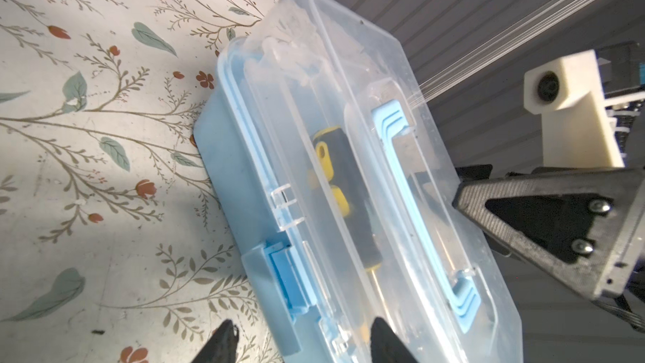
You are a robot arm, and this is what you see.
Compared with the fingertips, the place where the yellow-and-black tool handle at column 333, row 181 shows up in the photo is higher.
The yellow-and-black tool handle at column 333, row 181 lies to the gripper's right.
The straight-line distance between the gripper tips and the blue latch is 4.0 cm.
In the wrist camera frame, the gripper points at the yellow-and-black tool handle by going up.
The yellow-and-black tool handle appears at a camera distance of 12.5 cm.
